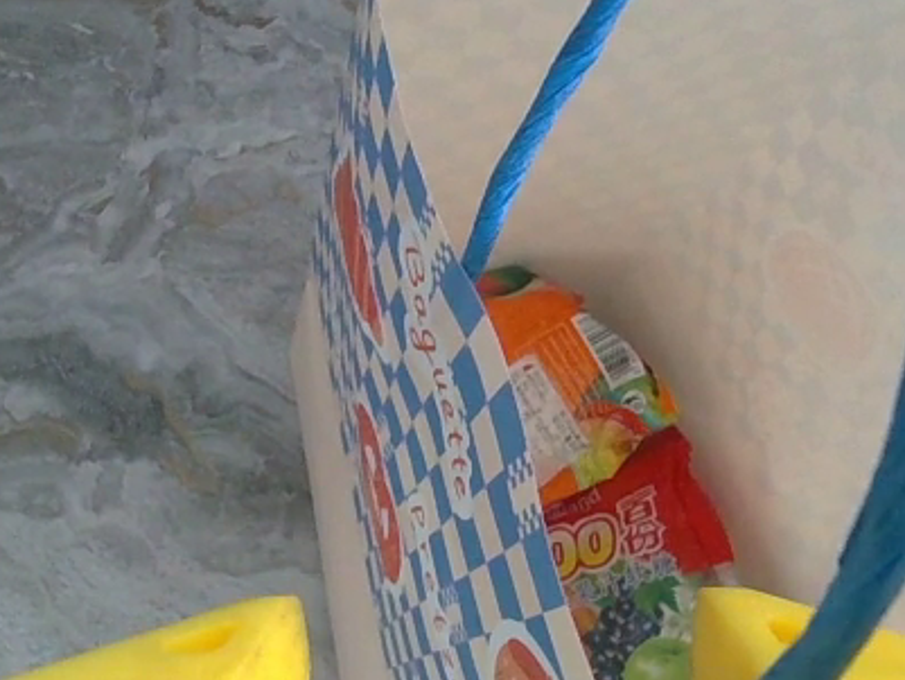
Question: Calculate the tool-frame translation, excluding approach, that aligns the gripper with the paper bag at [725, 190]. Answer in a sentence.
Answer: The alignment correction needed for the paper bag at [725, 190] in the gripper's frame is 8.7 centimeters right and 3.2 centimeters down.

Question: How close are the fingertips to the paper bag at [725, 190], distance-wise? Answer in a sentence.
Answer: The gap between the jaw tips and the paper bag is about 26.7 centimeters.

